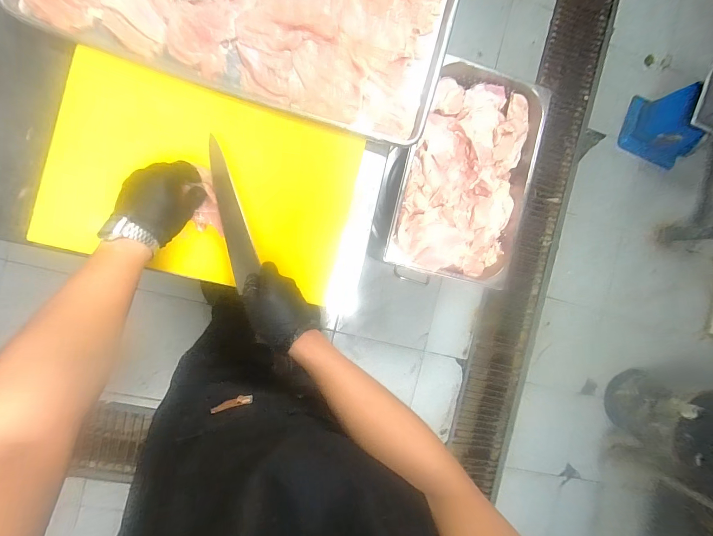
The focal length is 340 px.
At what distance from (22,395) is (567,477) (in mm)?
2132

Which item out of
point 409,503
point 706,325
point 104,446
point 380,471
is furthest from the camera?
point 706,325

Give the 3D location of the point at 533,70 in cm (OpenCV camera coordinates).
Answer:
(82.6, -92.2, 158.6)

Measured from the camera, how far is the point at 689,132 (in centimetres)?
142.2

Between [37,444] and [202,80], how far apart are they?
0.531 m

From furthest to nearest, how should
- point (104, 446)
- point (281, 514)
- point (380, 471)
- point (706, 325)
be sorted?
point (706, 325) > point (104, 446) > point (380, 471) > point (281, 514)

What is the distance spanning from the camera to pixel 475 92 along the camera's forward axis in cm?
88.2

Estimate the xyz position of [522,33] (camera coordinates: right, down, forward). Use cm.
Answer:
(80.2, -112.9, 164.2)

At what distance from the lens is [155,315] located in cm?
134.8

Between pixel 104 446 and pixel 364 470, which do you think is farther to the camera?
pixel 104 446

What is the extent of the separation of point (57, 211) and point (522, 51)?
193.6cm

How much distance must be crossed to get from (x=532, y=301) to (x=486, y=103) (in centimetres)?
103.4

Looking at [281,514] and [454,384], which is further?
[454,384]

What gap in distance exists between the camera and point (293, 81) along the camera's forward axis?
0.567m

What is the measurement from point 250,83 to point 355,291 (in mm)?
962

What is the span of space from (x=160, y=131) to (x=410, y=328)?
1151 mm

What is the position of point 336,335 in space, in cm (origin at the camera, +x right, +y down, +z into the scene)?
(-8.3, 28.3, 142.7)

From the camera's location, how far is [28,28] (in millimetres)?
517

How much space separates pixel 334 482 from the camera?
33.5 centimetres

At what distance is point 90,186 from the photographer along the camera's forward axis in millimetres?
540

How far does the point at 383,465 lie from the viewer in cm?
37.9

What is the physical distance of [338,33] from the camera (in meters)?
0.569

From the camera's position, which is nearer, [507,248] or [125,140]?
[125,140]
